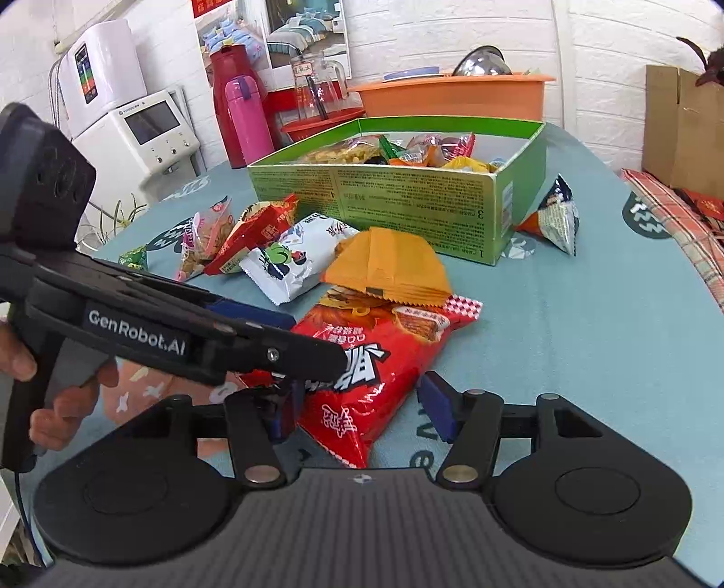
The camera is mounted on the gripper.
the table @ x=566, y=326 camera depth ... 17.1cm
the spot at x=408, y=340 camera depth ... 14.2cm
the spot at x=502, y=182 camera depth ... 19.9cm
the spot at x=307, y=65 camera depth ... 54.1cm
the spot at x=361, y=362 camera depth ... 13.4cm
the spot at x=136, y=173 camera depth ... 65.4cm
the spot at x=243, y=202 depth value ... 45.5cm
